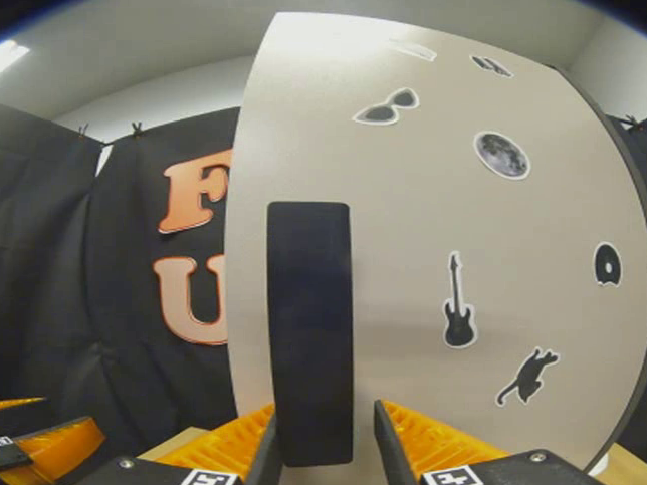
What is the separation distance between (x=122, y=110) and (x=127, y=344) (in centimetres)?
184.9

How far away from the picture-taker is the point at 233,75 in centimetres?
170.6

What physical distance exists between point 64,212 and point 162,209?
370 mm

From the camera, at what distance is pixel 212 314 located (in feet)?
2.971

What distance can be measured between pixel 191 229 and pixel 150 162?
0.361m

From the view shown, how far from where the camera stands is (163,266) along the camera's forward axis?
3.072ft

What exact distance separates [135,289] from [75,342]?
0.299m

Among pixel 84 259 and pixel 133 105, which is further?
pixel 133 105

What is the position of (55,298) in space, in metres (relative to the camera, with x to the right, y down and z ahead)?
(-0.837, 0.161, 0.720)

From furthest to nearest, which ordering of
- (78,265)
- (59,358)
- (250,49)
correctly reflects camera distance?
1. (250,49)
2. (78,265)
3. (59,358)

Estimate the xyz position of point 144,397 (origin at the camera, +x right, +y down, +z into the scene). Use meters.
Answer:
(-0.638, 0.590, 0.864)

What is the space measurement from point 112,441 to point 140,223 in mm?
865

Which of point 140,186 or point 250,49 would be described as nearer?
point 140,186

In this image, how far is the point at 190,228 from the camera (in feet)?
3.100

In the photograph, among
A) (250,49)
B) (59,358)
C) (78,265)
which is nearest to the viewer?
(59,358)

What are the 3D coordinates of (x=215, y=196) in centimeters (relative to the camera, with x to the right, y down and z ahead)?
(-33.6, -17.1, 95.4)

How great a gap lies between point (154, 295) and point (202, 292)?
185 millimetres

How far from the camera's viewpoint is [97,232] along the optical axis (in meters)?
0.929

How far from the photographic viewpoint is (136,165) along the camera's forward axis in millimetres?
1004

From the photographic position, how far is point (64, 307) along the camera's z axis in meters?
0.749

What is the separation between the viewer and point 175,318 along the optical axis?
0.916 metres

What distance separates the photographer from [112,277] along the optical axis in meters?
0.920

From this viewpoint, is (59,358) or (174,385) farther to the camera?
(174,385)
